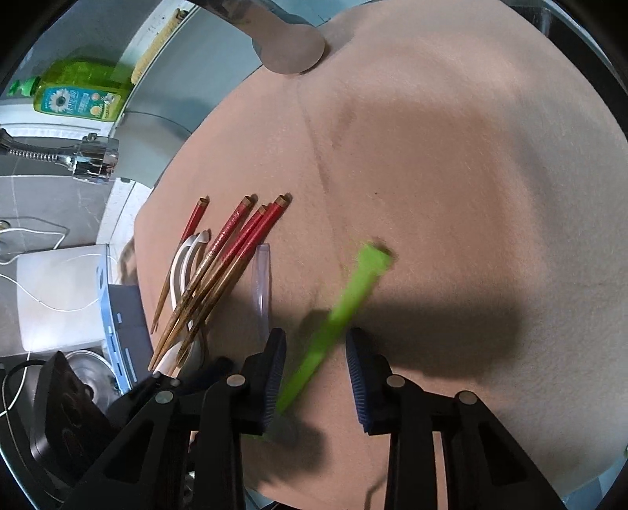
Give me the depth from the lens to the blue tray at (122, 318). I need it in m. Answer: 0.272 metres
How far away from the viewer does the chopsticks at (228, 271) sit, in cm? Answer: 15.6 centimetres
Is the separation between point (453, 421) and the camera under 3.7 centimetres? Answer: no
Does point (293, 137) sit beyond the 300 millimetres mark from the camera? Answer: no
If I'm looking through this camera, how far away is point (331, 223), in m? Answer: 0.124 metres
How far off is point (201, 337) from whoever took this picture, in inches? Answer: 7.5 inches
